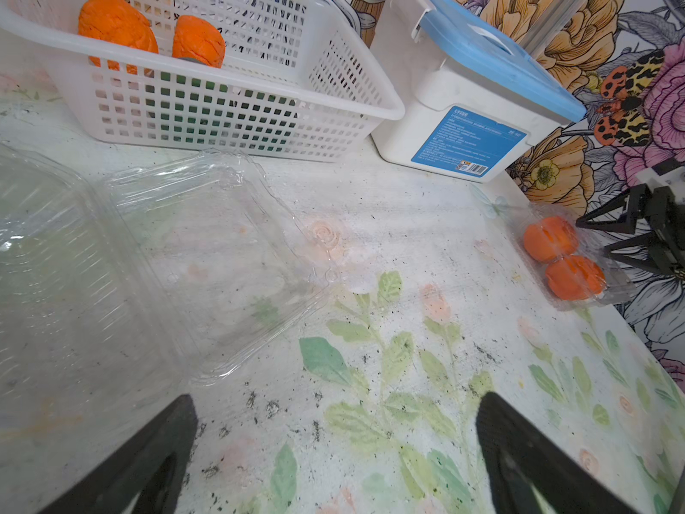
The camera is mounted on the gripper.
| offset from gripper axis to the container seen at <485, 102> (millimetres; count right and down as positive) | [200, -77] |
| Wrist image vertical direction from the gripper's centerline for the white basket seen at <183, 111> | up |
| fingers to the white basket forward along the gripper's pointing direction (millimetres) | 217 |
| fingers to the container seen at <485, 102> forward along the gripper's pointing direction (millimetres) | 379 |
